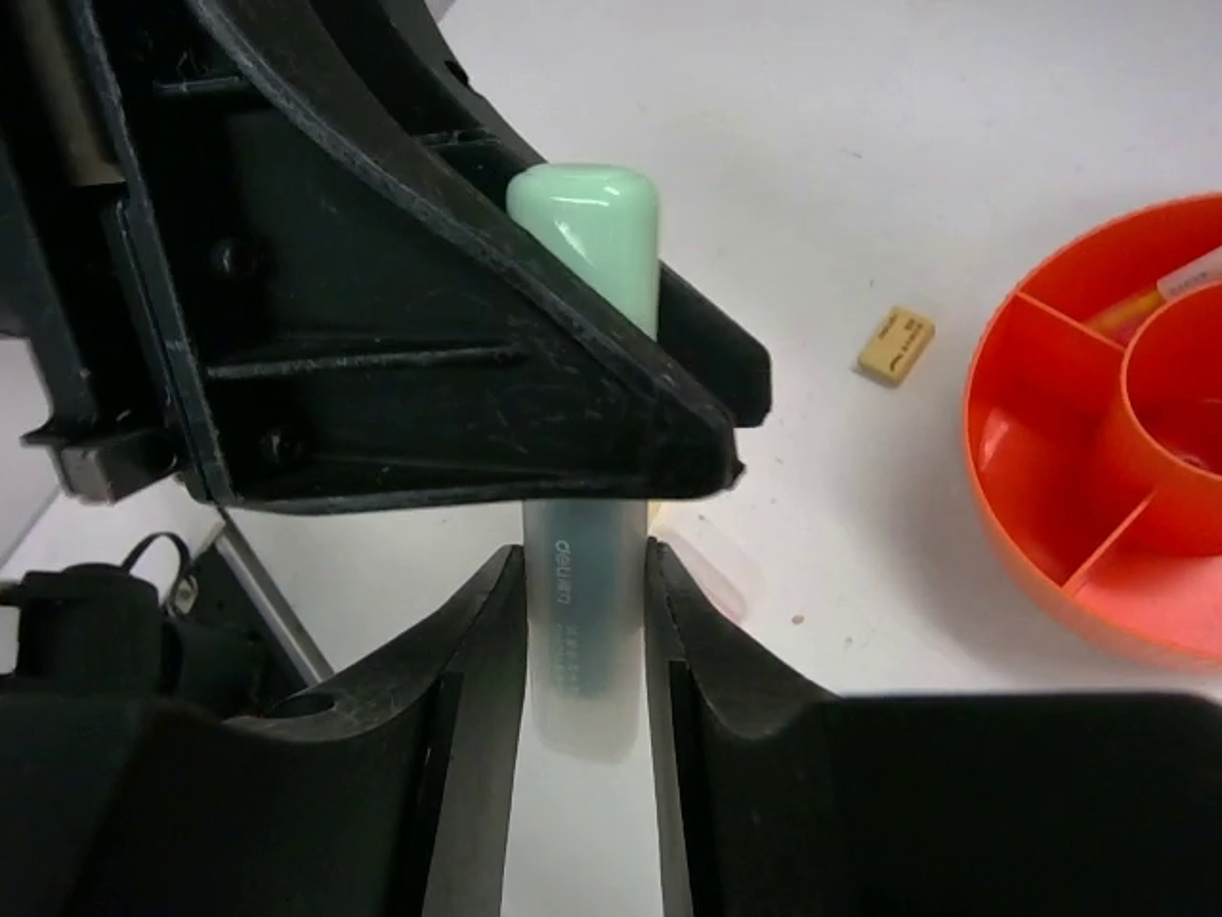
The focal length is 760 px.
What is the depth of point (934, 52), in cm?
40.4
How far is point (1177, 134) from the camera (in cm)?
33.8
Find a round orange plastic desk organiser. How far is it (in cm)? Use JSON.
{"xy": [1110, 467], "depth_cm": 24.3}
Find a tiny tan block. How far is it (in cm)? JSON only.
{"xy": [902, 339], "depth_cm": 35.4}
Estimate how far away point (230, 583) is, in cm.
51.6
